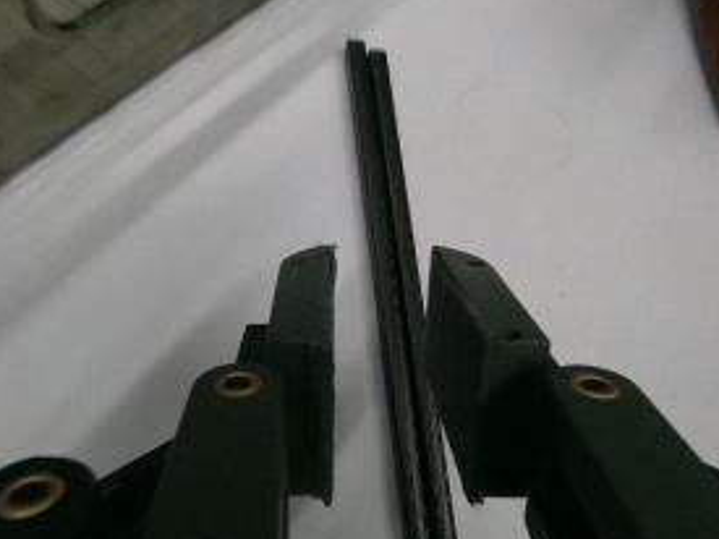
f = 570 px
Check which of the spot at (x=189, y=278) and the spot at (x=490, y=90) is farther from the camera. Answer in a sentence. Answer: Of the two, the spot at (x=189, y=278) and the spot at (x=490, y=90), the farther is the spot at (x=490, y=90).
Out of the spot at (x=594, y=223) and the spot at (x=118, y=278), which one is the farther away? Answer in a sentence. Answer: Given the spot at (x=594, y=223) and the spot at (x=118, y=278), the farther one from the lens is the spot at (x=594, y=223).
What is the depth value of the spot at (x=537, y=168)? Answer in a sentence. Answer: From the viewpoint of this photo, the spot at (x=537, y=168) is 18 cm away.
